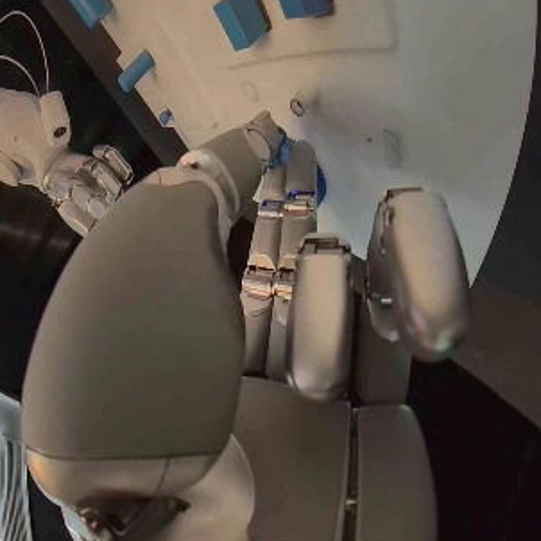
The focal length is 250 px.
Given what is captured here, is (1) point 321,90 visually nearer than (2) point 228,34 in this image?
No

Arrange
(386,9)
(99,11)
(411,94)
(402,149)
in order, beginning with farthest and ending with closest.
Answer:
(99,11), (402,149), (411,94), (386,9)

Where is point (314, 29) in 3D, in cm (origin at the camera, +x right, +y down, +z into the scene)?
(2.4, -8.3, 8.6)

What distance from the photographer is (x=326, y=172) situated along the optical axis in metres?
0.173

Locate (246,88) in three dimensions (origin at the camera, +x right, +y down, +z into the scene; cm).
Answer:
(-1.4, -10.7, 15.8)

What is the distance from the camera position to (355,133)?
0.420 ft

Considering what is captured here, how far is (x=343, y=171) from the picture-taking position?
0.524 feet

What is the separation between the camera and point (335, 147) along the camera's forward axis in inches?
5.81

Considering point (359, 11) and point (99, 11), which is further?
point (99, 11)

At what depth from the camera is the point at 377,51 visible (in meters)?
0.083

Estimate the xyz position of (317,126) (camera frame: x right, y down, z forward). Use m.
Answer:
(0.032, -0.072, 0.144)

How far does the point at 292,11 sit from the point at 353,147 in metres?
0.082

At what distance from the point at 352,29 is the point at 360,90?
0.030 metres

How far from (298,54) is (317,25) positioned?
0.069 ft

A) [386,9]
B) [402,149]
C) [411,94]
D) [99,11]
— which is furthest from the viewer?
[99,11]

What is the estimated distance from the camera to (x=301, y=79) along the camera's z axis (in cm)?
12.3

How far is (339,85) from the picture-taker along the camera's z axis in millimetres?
110

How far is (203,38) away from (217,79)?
34 millimetres

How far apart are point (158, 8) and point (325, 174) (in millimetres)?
173

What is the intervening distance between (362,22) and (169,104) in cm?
23.8

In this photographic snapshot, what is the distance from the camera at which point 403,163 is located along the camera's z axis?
0.119 m

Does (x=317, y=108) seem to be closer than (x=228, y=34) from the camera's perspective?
No

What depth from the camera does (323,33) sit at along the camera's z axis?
0.280 feet
